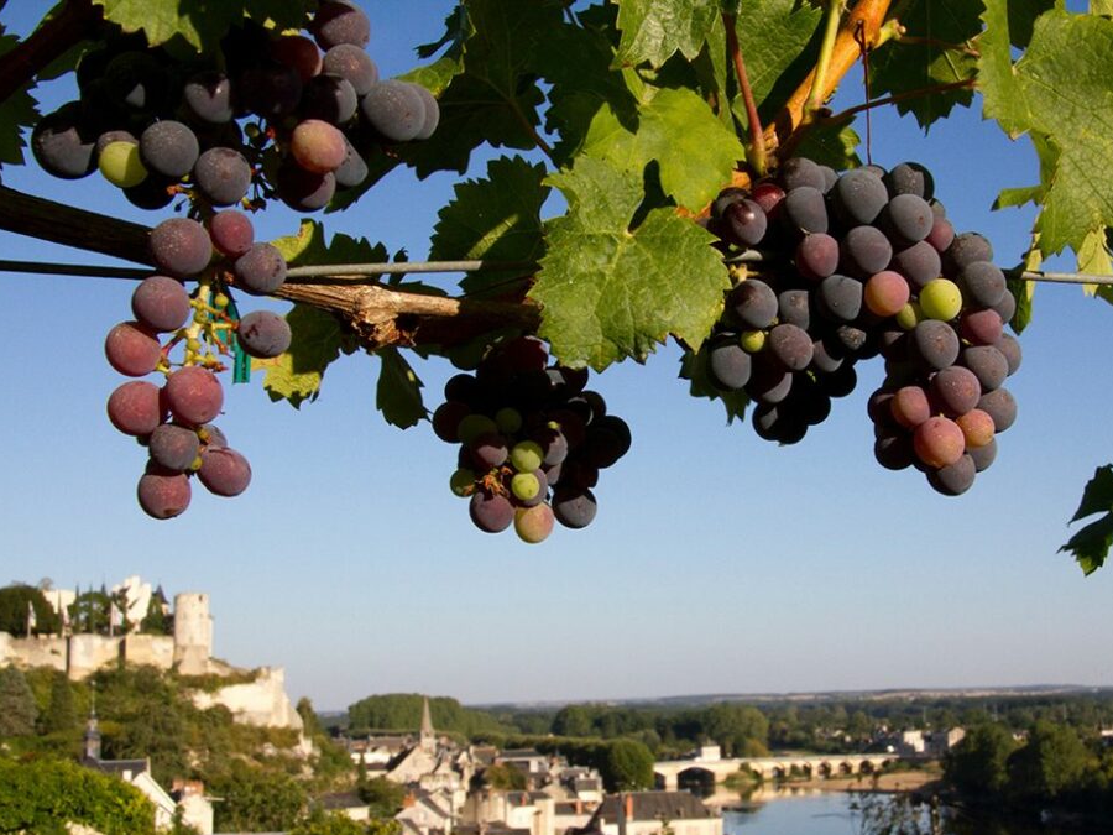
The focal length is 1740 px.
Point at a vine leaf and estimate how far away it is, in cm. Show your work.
Location: (1071, 115)
Edges: (1050, 11), (1096, 229)
Size in the image = √((1096 − 1050)² + (229 − 11)²) = 223 px
Real size ≈ 10.7 cm
Distance from the camera = focal length × real size / size in the image = 1740 × 10.7 / 223 = 83.5 cm
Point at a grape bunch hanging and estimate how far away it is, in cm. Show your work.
Location: (866, 311)
Edges: (729, 189), (994, 442)
Size in the image = √((994 − 729)² + (442 − 189)²) = 366 px
Real size ≈ 17.0 cm
Distance from the camera = focal length × real size / size in the image = 1740 × 17.0 / 366 = 80.8 cm
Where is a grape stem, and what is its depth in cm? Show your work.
Location: (748, 98)
Edges: (726, 11), (762, 175)
Size in the image = √((762 − 726)² + (175 − 11)²) = 168 px
Real size ≈ 8.2 cm
Distance from the camera = focal length × real size / size in the image = 1740 × 8.2 / 168 = 84.9 cm
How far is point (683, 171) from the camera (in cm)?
80.8
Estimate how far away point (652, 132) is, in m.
0.820
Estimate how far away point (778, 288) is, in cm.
81.3
